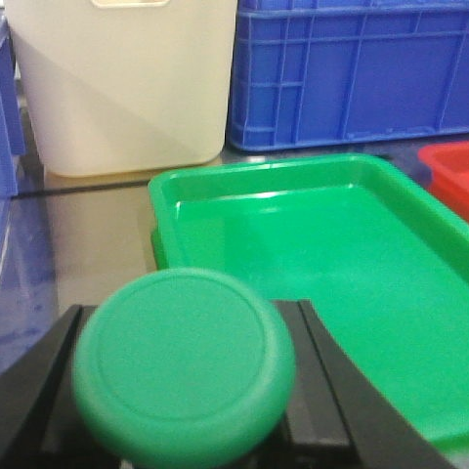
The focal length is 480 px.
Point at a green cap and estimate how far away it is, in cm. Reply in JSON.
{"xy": [185, 362], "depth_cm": 7.6}
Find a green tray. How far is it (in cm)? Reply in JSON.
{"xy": [410, 290], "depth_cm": 38.1}
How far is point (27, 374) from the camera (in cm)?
8.3
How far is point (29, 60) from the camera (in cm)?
47.6
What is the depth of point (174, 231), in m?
0.41
